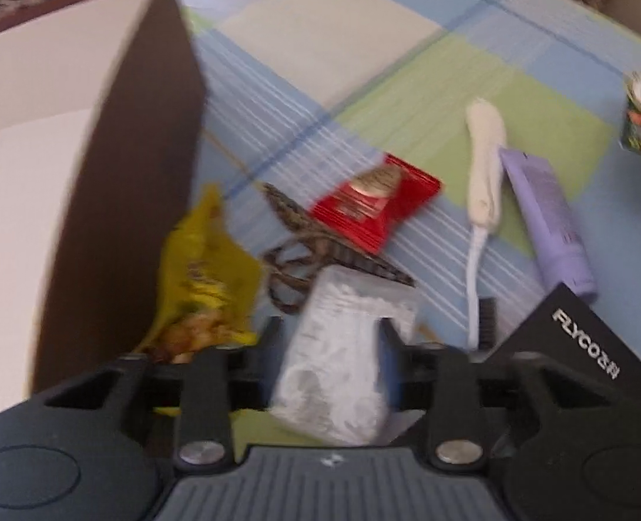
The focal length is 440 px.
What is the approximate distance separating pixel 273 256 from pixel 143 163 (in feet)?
0.293

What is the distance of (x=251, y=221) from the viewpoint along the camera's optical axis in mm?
276

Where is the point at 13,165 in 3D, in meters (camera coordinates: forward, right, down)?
(0.320, -0.279, -0.079)

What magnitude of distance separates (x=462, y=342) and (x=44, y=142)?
1.211 ft

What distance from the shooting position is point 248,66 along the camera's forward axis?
34.1cm

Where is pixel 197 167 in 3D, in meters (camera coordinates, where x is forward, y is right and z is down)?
(0.299, -0.088, -0.065)

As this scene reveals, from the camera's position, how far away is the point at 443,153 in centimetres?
28.3

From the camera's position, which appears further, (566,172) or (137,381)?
(566,172)

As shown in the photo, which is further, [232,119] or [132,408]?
[232,119]

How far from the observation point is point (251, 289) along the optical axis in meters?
0.242

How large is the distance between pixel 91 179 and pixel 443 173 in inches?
8.27

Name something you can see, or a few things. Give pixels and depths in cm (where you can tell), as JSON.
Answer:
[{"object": "white brush", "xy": [485, 163], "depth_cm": 26.0}, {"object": "open brown box", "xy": [17, 175], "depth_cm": 31.3}, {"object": "purple tube", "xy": [553, 222], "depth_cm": 22.2}, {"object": "red packet", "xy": [376, 204], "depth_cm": 23.8}, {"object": "clear plastic case", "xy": [341, 351]}, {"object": "yellow snack packet", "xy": [205, 281], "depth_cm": 20.8}]

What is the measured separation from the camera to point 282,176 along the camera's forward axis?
289mm

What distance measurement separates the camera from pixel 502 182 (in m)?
0.265

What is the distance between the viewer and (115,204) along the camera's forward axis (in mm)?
184

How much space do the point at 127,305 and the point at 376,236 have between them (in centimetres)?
13.1

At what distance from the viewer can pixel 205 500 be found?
54 mm

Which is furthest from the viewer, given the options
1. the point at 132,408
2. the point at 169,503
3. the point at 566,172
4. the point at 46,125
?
the point at 46,125
